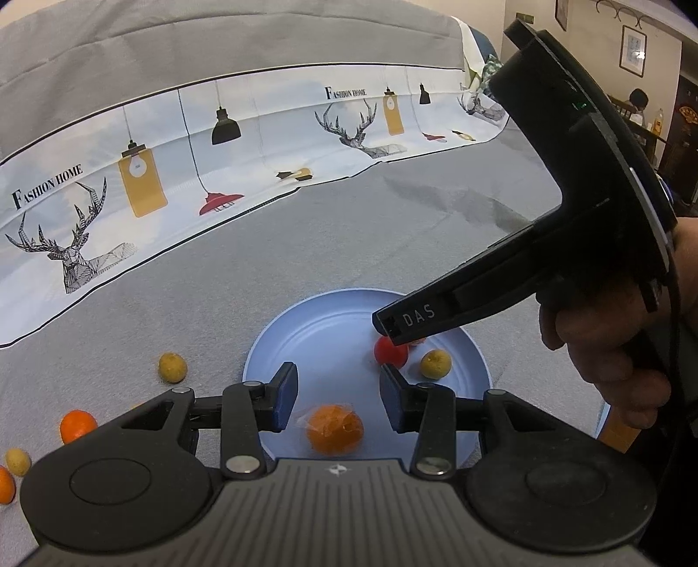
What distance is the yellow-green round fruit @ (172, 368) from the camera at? The distance between the camera and the yellow-green round fruit @ (172, 368) comes out to 256 mm.
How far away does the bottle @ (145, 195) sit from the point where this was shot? The distance between the camera and the bottle @ (145, 195) comes out to 455 mm.
